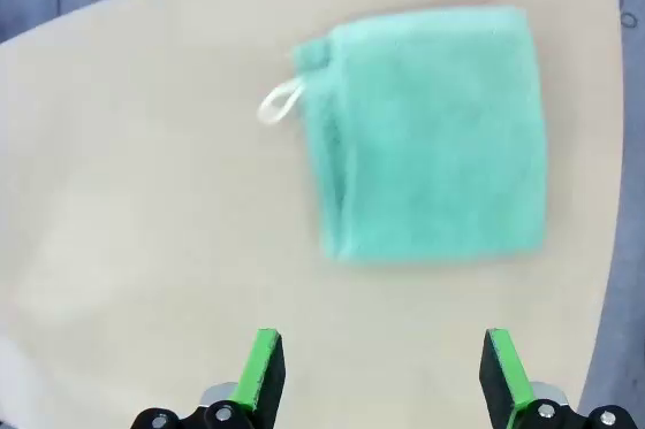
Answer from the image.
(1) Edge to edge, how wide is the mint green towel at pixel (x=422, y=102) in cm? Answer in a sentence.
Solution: From the image, the width of the mint green towel at pixel (x=422, y=102) is estimated at 17.5 centimetres.
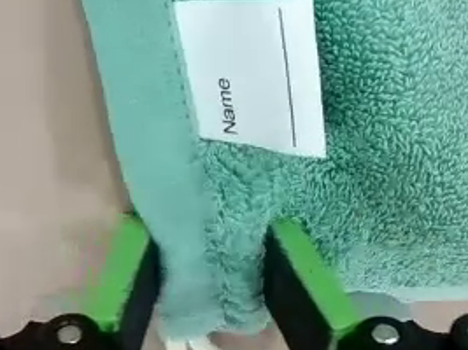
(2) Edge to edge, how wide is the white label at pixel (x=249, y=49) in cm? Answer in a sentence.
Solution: From the image, the width of the white label at pixel (x=249, y=49) is estimated at 2.7 centimetres.
